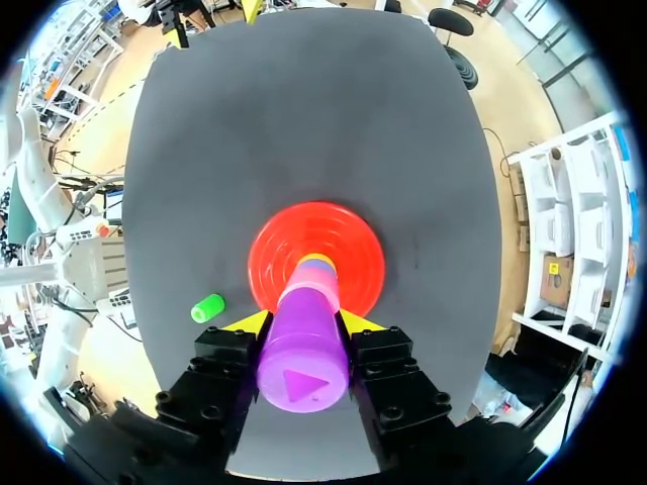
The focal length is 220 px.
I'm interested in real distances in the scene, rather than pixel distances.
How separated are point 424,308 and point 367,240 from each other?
0.448 feet

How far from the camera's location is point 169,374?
0.286 m

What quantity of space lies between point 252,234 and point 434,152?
285mm

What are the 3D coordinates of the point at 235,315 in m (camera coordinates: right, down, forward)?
(-0.109, 0.113, 0.277)

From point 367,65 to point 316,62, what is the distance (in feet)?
0.276

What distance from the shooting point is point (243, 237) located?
10.85 inches

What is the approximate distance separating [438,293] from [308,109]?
323 millimetres

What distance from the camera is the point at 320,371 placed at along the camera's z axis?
0.068 metres

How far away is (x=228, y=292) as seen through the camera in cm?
27.7

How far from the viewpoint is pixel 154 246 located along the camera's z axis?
28.5 cm

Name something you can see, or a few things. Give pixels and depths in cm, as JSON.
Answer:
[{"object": "purple plastic cylinder", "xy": [304, 369], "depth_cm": 6.8}]

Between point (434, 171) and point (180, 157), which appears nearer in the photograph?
point (434, 171)

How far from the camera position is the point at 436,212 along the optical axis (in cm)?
26.0

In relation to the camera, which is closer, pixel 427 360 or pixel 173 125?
pixel 427 360

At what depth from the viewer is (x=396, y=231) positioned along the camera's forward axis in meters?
0.264

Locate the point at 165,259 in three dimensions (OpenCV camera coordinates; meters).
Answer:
(-0.233, 0.037, 0.284)

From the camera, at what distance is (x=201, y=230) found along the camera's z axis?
0.916 ft
